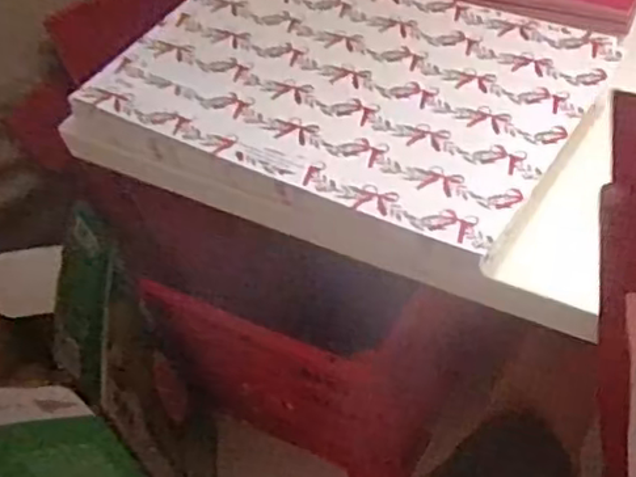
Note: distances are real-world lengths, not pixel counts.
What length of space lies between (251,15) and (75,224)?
26.0 centimetres

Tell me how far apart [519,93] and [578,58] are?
4.3 cm

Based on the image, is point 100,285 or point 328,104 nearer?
point 328,104

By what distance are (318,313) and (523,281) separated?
672mm

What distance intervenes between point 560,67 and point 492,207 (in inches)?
4.48

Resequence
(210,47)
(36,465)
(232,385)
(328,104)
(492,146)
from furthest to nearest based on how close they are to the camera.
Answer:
(232,385)
(36,465)
(210,47)
(328,104)
(492,146)

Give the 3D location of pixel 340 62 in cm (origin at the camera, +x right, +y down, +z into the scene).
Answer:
(1.5, -9.9, 45.4)

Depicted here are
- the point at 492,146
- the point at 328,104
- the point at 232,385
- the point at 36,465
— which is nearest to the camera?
the point at 492,146

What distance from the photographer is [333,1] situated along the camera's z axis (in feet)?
1.63

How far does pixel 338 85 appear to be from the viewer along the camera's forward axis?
439 millimetres

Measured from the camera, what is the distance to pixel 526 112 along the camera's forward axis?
0.40m

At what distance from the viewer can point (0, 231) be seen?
0.71 metres

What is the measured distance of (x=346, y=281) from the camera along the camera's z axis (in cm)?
102.8

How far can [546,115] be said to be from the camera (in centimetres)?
39.6

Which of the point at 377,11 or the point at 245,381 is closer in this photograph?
the point at 377,11

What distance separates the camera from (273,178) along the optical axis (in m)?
0.40

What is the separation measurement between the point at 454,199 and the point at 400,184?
1.15 inches

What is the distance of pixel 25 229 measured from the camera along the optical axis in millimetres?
741

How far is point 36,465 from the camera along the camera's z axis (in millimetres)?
634

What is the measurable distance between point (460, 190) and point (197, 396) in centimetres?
57.5

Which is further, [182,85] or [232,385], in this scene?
[232,385]

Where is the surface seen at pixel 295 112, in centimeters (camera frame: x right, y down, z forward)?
(-1.0, -6.7, 43.1)

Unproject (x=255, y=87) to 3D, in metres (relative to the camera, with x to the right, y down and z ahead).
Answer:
(-0.033, -0.083, 0.451)
